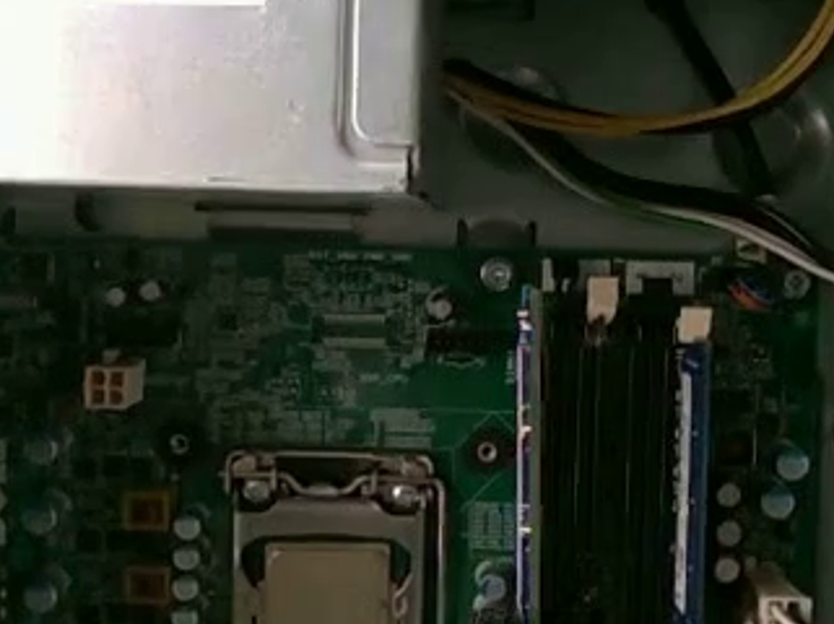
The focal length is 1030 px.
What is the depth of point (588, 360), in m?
0.244
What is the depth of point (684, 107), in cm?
25.9
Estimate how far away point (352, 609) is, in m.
0.246
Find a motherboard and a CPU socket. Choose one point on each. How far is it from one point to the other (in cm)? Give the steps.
Motherboard: at (175, 500), depth ≈ 24.9 cm
CPU socket: at (336, 531), depth ≈ 24.6 cm
Difference in the image plane ≈ 4.0 cm
Depth difference = 24.9 - 24.6 = 0.3 cm
Straight-line distance = √(difference in the image plane² + depth difference²) = √(4.0² + 0.3²) = 4.0 cm
